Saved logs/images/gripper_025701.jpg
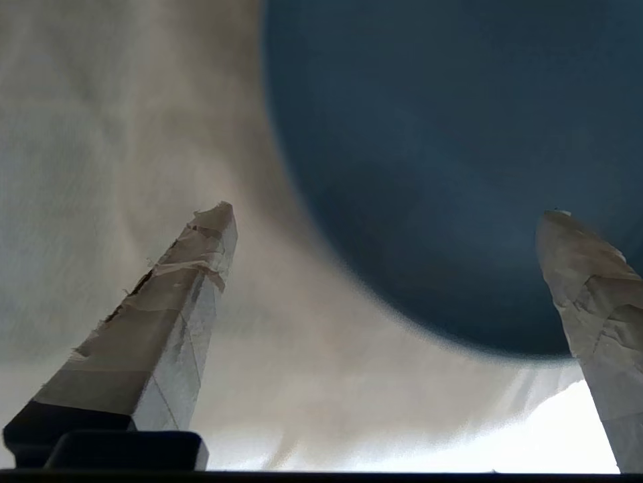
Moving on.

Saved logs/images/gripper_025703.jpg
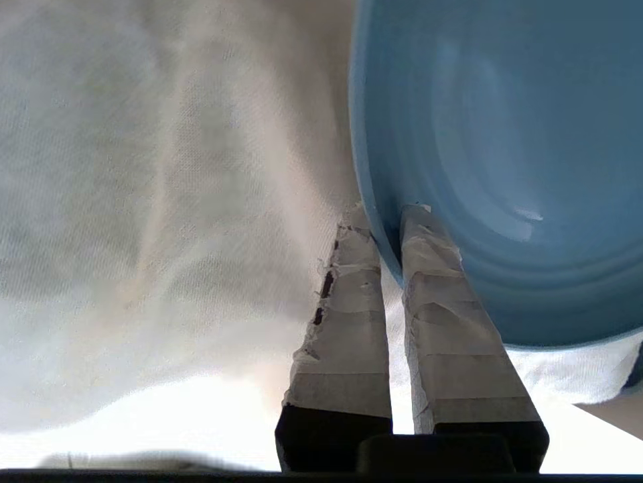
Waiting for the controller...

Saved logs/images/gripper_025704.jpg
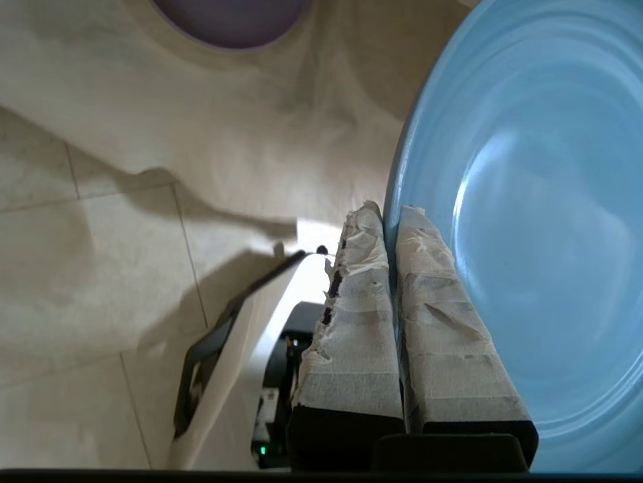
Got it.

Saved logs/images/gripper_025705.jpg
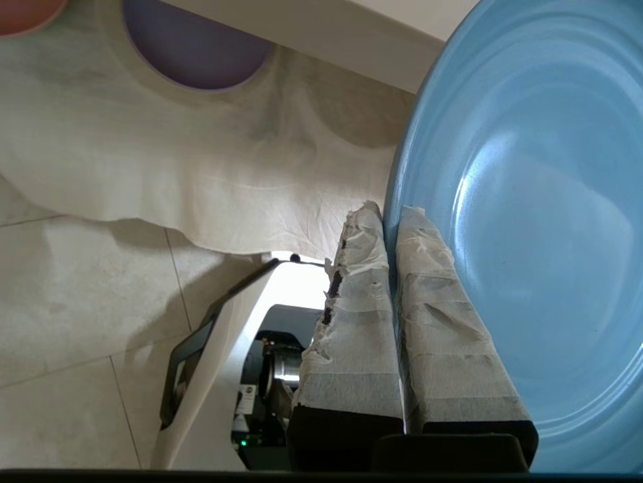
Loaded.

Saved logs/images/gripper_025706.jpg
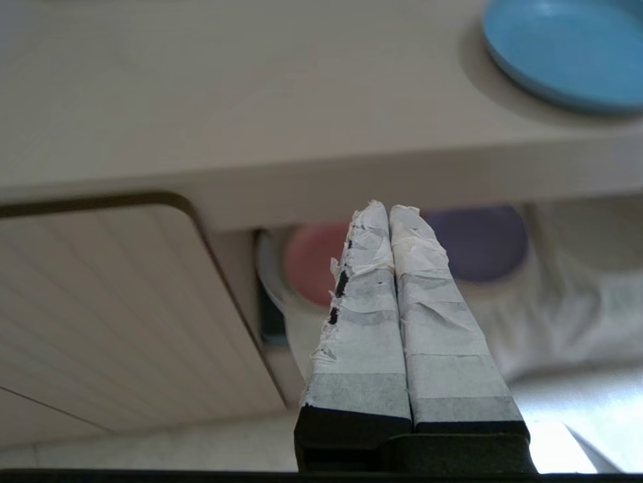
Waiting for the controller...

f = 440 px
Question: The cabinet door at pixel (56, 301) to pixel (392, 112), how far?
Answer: approximately 0.373 m

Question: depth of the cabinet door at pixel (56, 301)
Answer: approximately 0.449 m

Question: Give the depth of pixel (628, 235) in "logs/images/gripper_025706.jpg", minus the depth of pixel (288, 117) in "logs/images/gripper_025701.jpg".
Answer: 0.615 m

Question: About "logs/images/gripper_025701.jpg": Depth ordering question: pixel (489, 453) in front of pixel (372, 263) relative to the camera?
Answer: no

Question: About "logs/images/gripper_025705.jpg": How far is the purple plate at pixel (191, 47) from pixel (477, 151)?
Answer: approximately 0.542 m

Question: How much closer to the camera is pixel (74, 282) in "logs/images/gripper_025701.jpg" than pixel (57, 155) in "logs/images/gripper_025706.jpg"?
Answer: 0.215 m

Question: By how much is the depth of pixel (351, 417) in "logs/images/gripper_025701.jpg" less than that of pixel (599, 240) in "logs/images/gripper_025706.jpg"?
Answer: 0.589 m

